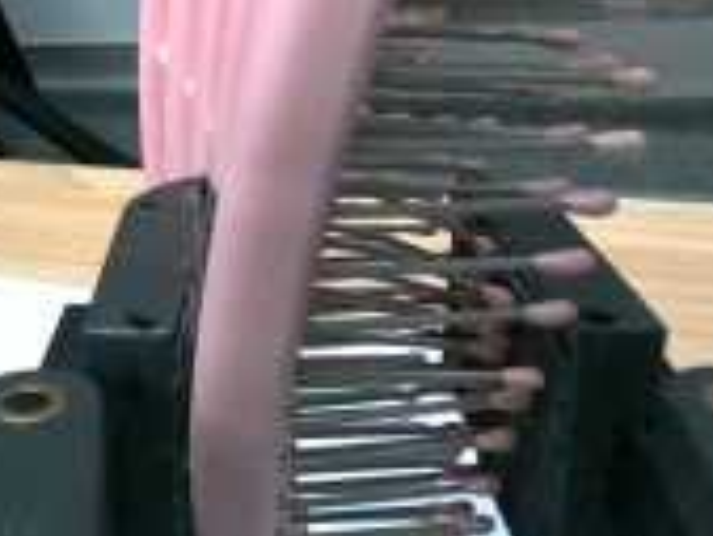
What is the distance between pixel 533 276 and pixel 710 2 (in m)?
1.609

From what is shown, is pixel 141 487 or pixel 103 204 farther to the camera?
pixel 103 204

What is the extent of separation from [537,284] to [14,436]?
4.6cm

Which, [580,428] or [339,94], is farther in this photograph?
[580,428]

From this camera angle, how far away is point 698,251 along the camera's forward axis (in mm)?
361

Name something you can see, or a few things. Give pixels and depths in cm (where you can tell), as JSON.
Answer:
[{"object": "pink brush", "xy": [293, 116], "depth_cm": 5.8}, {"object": "bristles", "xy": [461, 327]}]

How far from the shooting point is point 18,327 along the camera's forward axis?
372 mm

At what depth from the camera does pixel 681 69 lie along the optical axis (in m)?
1.424

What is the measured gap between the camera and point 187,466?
75 millimetres

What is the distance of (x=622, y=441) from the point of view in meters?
0.081

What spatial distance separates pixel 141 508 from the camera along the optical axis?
0.077m

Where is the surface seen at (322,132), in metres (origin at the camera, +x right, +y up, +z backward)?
(-0.002, 0.009, -0.058)

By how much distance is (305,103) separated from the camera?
57 millimetres

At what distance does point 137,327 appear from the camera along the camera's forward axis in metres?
0.075

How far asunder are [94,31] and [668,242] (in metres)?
1.463

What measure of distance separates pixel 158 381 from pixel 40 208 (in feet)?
1.368

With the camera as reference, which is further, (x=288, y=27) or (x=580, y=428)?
(x=580, y=428)

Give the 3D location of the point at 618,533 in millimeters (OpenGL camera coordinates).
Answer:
(22, -23, -84)
